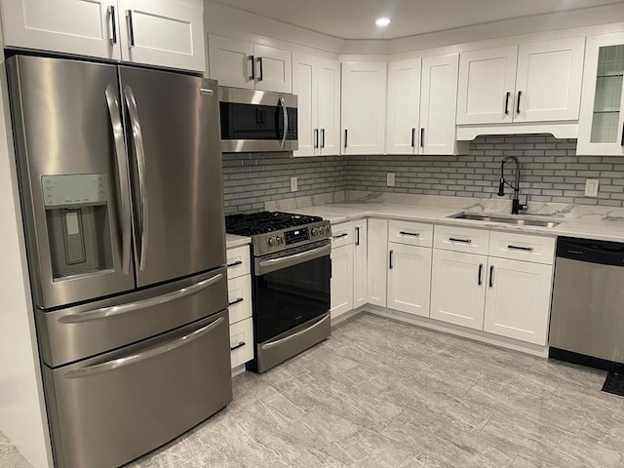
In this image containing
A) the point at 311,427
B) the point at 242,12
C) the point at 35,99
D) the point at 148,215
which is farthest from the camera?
the point at 242,12

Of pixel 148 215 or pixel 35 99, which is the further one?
pixel 148 215

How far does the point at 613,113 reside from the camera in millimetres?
2975

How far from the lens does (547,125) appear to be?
3.17 meters

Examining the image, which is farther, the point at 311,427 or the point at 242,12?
the point at 242,12

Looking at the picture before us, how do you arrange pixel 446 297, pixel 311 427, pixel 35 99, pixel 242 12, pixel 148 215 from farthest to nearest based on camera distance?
pixel 446 297
pixel 242 12
pixel 311 427
pixel 148 215
pixel 35 99

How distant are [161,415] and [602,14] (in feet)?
11.6

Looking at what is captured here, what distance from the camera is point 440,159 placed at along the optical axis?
4.03 m

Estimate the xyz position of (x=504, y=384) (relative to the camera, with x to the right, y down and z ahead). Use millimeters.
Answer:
(1205, 942, 2818)

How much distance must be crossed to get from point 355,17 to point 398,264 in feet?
6.21

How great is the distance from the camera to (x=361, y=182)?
15.0ft

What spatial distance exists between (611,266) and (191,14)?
2797 millimetres

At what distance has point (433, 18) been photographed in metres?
3.12

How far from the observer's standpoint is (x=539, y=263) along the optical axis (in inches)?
119

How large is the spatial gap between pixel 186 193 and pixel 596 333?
8.74ft

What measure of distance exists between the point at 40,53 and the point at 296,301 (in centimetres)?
203

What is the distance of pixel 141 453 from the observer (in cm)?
212

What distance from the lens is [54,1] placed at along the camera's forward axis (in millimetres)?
1717

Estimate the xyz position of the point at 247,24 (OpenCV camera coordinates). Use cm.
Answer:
(-43, -138, 297)

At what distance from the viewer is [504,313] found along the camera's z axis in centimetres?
322

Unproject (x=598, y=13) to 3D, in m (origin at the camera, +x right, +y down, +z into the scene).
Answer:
(1.84, -1.42, 2.89)

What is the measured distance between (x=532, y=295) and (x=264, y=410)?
195cm

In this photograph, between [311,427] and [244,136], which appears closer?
[311,427]
